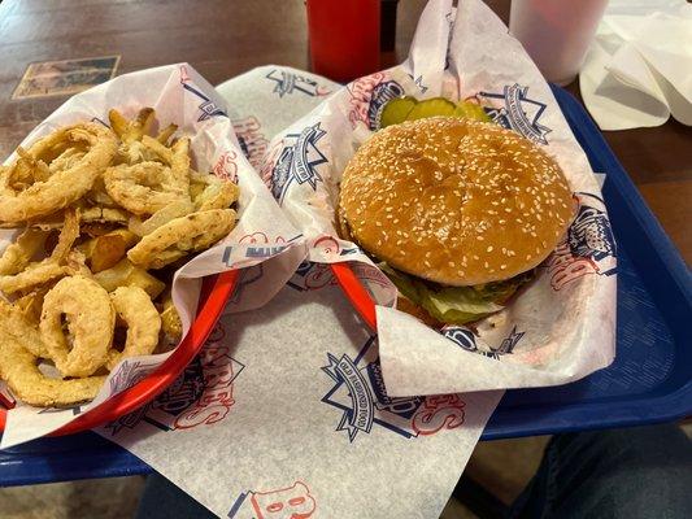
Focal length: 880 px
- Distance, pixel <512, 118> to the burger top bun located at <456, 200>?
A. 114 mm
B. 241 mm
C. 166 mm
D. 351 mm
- A
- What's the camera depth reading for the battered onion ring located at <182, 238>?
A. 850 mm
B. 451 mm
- B
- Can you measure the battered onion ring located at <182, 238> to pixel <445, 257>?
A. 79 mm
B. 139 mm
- B
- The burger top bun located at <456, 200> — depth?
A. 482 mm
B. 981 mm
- A
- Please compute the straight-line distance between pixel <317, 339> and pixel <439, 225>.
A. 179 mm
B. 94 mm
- B
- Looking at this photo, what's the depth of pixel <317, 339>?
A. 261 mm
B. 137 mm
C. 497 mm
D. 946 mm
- C
